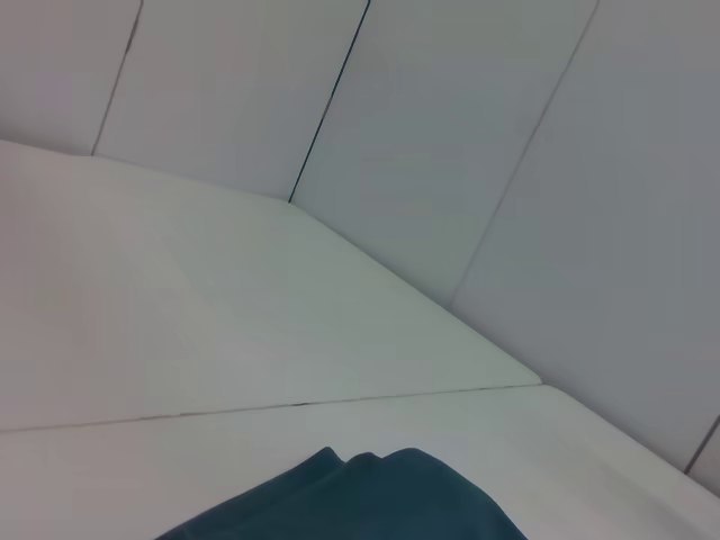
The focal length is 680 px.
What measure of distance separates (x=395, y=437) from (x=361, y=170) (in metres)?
0.683

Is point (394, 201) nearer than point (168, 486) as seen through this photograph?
No

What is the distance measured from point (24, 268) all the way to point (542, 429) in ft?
1.781

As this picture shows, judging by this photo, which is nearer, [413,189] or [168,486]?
[168,486]

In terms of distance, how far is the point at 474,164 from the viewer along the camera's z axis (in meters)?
1.047

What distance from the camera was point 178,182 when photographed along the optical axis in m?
1.059

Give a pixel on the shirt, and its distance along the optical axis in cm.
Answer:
(360, 500), 46.6 cm

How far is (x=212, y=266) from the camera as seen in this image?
2.576 ft

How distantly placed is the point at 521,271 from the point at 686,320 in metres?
0.227

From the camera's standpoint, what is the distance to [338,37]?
1179 millimetres

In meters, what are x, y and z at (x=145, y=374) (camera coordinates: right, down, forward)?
(-0.153, 0.073, 0.508)

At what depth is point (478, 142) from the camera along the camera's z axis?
1.045 meters

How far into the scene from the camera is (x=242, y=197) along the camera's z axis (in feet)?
3.780

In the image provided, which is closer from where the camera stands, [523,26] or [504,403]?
[504,403]

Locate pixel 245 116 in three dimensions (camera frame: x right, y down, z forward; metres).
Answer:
(-0.176, -0.261, 1.132)

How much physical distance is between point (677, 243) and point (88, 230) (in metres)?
0.691

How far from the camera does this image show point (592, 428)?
82.8 centimetres

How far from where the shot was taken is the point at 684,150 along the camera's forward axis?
0.857 m
